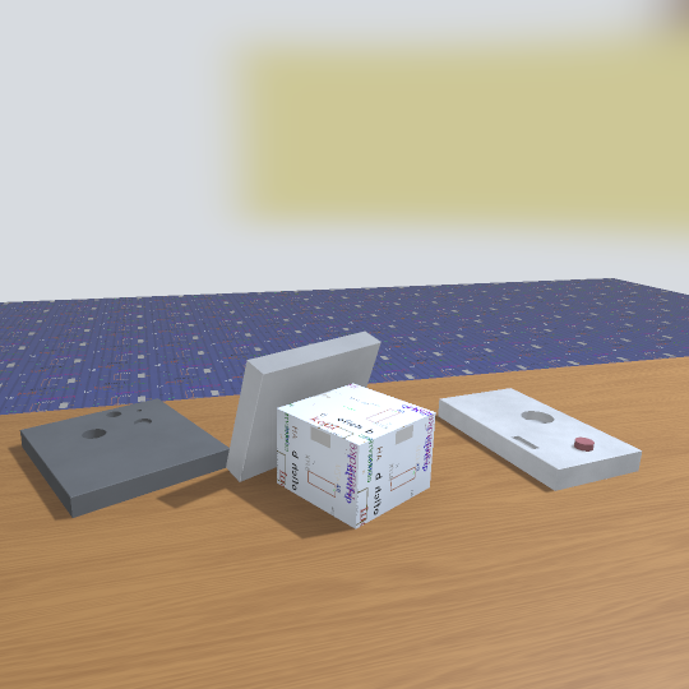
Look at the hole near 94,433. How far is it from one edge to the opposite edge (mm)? 23 mm
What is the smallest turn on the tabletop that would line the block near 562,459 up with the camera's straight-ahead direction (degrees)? 26°
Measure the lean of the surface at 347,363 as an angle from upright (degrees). 17°
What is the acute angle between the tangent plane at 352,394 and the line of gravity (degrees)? 90°
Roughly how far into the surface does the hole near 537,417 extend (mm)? 10 mm
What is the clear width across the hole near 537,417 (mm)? 33 mm
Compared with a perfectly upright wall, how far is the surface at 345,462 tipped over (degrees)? 0°
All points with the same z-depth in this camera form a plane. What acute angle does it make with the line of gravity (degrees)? 16°
